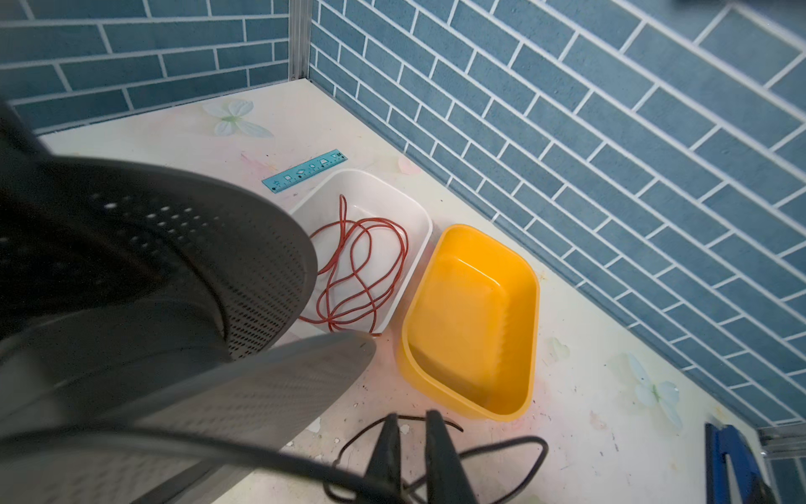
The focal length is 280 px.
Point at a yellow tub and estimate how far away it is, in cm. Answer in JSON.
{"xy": [466, 347], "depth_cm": 39.7}
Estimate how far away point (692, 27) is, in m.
0.341
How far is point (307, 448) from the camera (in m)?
0.277
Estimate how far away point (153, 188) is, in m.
0.084
